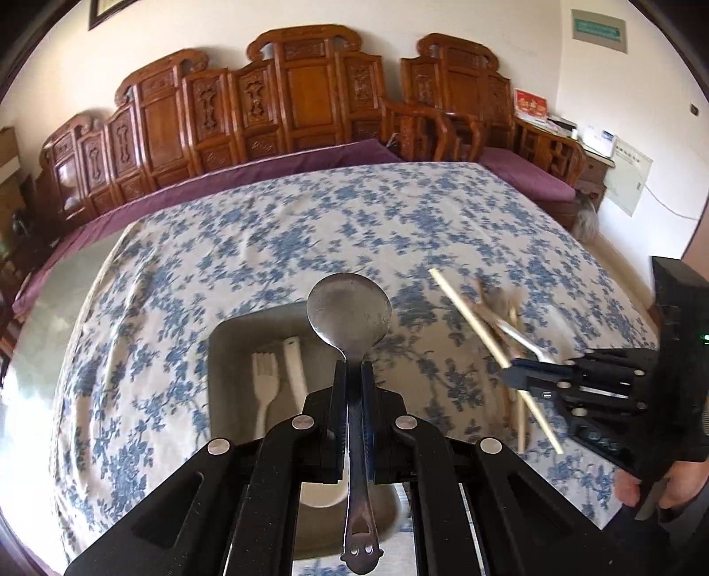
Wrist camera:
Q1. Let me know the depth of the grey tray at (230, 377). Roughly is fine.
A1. 24 cm

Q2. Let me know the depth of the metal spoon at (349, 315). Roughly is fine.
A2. 13 cm

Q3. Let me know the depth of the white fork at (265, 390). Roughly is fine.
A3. 24 cm

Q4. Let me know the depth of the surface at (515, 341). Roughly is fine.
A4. 27 cm

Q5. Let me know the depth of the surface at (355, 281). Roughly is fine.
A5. 14 cm

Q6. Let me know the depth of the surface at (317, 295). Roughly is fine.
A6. 14 cm

